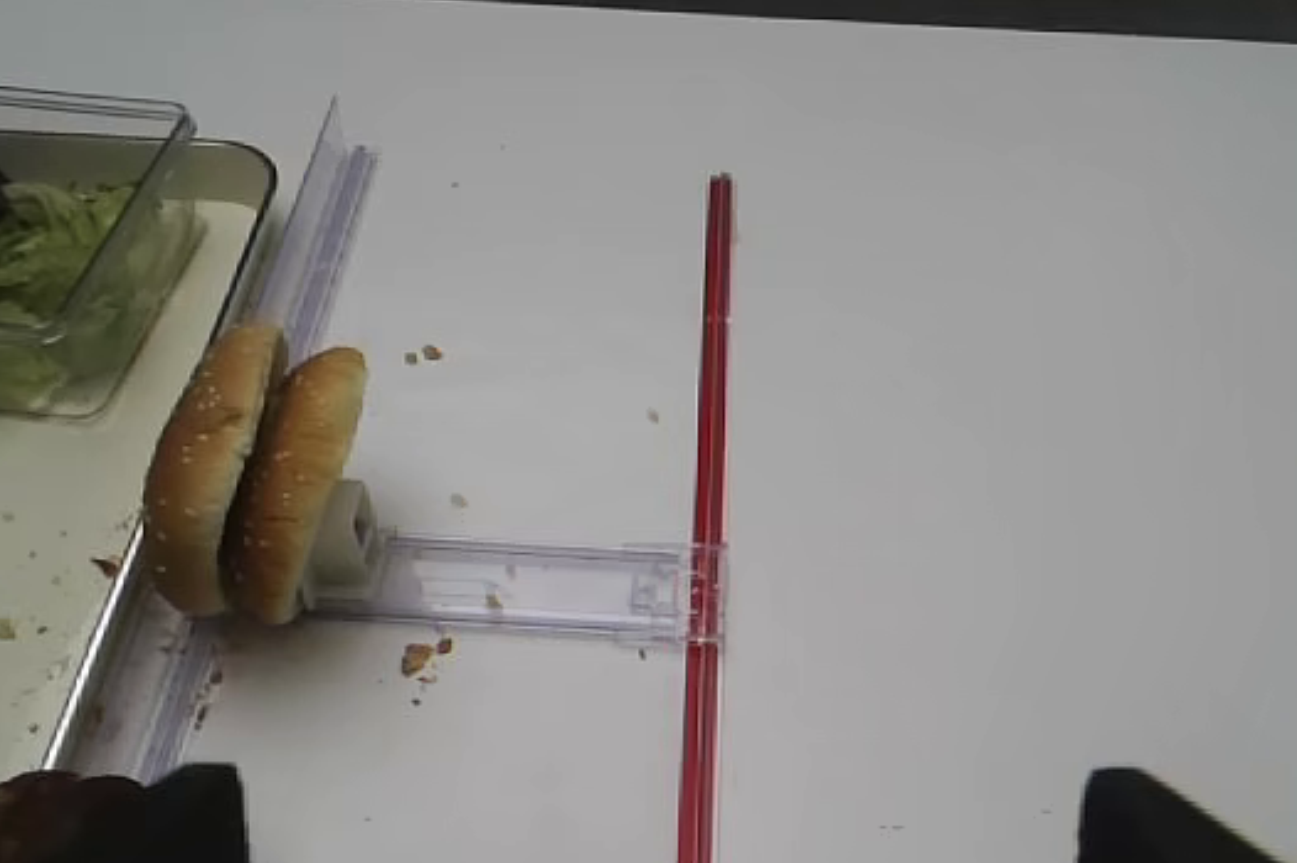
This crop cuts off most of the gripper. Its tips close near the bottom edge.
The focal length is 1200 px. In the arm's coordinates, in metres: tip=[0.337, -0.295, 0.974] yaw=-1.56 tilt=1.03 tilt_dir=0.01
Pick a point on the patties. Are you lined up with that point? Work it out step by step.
Patties: pixel (25, 837)
Where the gripper would land if lowered straight down: below the picture
Offset right in the picture ≈ -0.152 m
Offset up in the picture ≈ 0.072 m
Picture right, in the arm's axes = (cos(yaw), sin(yaw)) = (cos(-1.56), sin(-1.56)) = (0.011, -1.000)
Picture up, in the arm's axes = (-sin(yaw), cos(yaw)) = (1.000, 0.011)
Move = offset right · picture right + offset up · picture up = -0.152 · (0.011, -1.000) + 0.072 · (1.000, 0.011) = (0.070, 0.153) m
Goal = tip + move = (0.337, -0.295) + (0.070, 0.153) = (0.407, -0.142) m
Distance to move = √(0.070² + 0.153²) = 0.168 m
Lined up (within 0.02 m)? 0.168 ≥ 0.02, so no
